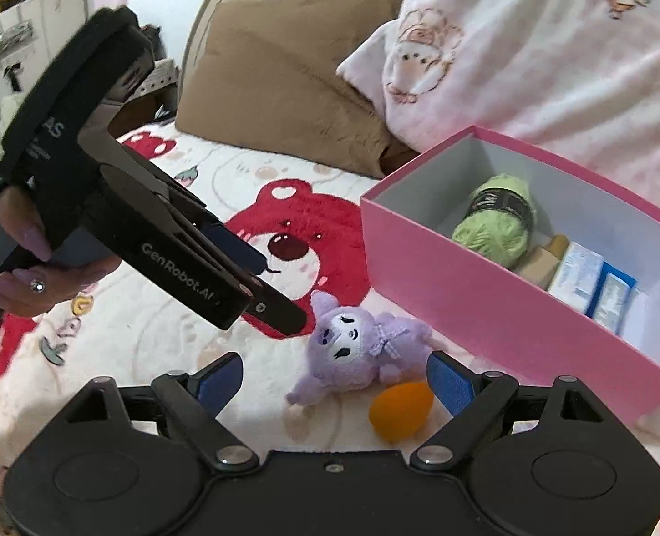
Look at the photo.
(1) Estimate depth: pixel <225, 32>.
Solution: around 60.1 centimetres
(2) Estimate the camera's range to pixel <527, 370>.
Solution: around 21.9 centimetres
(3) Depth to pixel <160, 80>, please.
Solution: around 116.6 centimetres
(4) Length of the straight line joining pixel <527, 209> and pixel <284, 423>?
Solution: around 30.2 centimetres
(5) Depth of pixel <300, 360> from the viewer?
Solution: around 28.7 centimetres
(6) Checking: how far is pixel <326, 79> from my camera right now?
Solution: around 46.1 centimetres
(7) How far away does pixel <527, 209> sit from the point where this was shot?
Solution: around 29.7 centimetres
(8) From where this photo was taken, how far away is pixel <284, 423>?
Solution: around 24.4 centimetres
